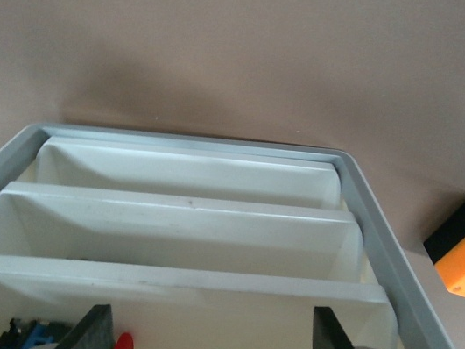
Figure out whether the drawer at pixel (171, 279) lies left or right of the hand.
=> left
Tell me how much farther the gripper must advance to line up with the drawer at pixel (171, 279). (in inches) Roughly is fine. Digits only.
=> 1
